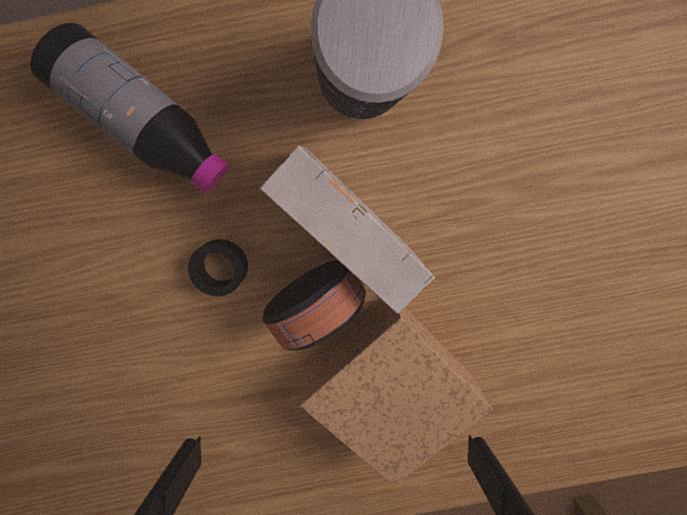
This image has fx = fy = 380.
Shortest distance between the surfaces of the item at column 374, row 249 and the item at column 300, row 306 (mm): 5
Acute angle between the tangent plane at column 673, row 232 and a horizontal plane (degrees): 0
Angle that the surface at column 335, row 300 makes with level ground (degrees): 33
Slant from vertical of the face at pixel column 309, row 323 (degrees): 89
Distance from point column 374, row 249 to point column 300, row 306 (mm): 69
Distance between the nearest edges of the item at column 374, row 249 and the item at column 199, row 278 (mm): 69
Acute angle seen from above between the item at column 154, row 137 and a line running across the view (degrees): 41
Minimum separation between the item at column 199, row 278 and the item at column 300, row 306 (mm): 31
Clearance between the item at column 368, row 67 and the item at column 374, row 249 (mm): 40
